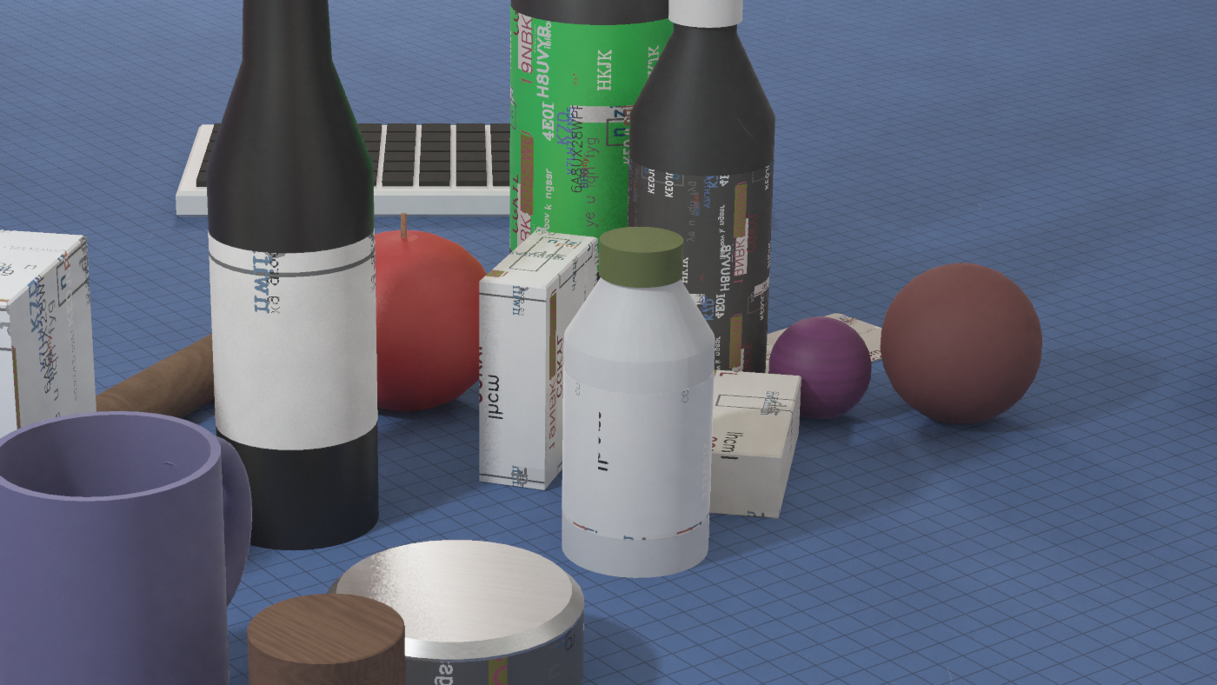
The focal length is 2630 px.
How far off is the box @ x=528, y=355 from whoever took this picture?
A: 0.71 meters B: 1.01 meters
B
Relative to the camera, is the surface at x=446, y=392 nearer than the can @ x=477, y=612?
A: Yes B: No
B
distance from camera to the bottle @ x=637, y=414?
A: 0.38 meters B: 0.93 meters C: 0.59 meters D: 0.24 meters
B
Depth-wise, the surface at x=67, y=94 or the mug @ x=119, y=553: which comes first?
A: the surface at x=67, y=94 B: the mug @ x=119, y=553
B
So how far away from us is the surface at x=541, y=471 in this picture?
A: 1.02 meters B: 2.07 meters C: 0.50 meters
A
